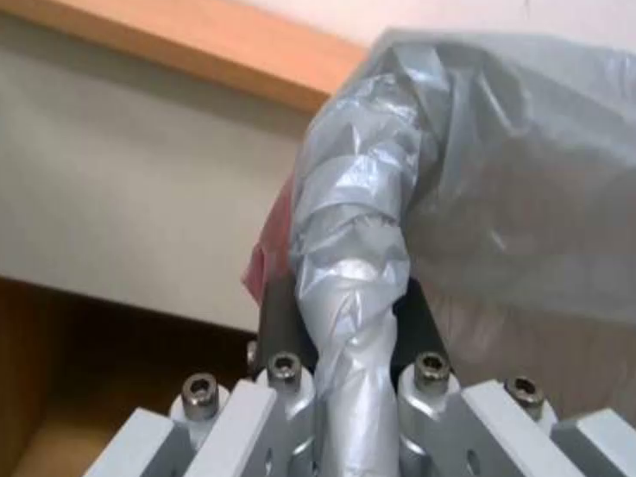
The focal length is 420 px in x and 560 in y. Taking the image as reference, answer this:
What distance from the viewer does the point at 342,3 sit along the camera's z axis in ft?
1.896

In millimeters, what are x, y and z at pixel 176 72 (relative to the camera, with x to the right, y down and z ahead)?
(-86, -75, 255)

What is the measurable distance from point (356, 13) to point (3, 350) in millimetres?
503

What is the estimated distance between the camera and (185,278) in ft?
1.020

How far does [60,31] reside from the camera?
0.238m

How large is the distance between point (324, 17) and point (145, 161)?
37.6cm

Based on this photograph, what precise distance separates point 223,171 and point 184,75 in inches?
2.10

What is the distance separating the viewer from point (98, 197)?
0.921 feet

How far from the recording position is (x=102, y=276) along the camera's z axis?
0.301 meters

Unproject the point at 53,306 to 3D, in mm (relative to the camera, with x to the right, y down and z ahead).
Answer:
(-302, 58, 463)

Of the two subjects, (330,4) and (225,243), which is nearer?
(225,243)

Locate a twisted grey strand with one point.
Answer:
(351, 365)

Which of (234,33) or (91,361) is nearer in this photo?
(234,33)

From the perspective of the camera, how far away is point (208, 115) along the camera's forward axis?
27.0 centimetres

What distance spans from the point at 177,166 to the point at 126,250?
62 millimetres

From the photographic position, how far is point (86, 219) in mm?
285

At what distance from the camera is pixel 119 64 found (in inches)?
9.85

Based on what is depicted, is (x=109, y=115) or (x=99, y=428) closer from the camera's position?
(x=109, y=115)
